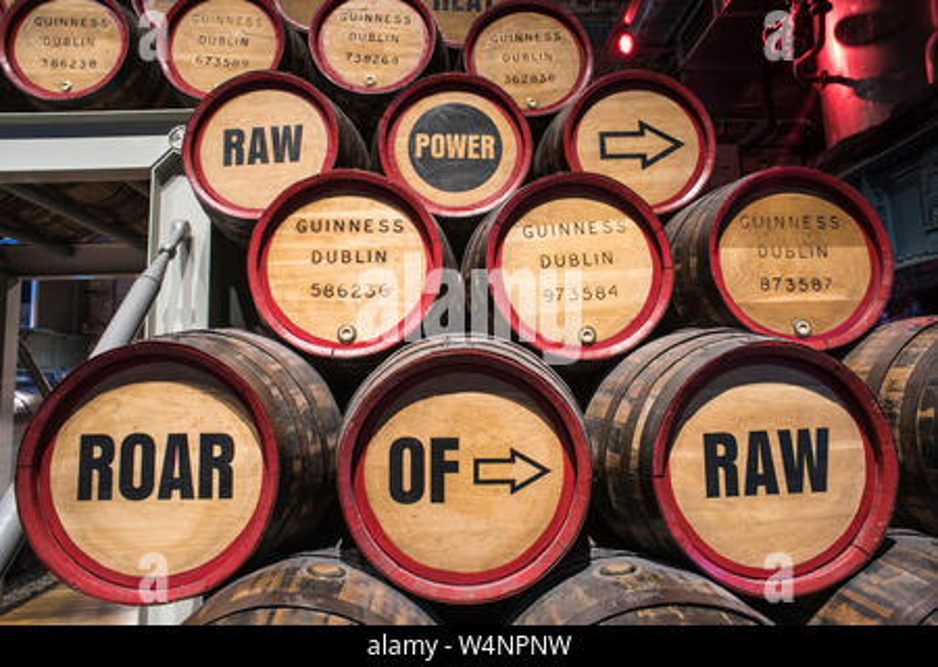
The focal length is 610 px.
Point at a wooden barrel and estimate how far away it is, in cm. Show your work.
Pixel: (176, 463)
Opposite edges: (26, 526), (334, 405)
Size in the image = √((334 − 26)² + (526 − 405)²) = 331 px
Physical size ≈ 74.0 cm
Depth = focal length × physical size ÷ size in the image = 610 × 74.0 ÷ 331 = 136.4 cm
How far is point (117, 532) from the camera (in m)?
1.337
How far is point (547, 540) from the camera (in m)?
1.346
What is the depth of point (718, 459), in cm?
140.3
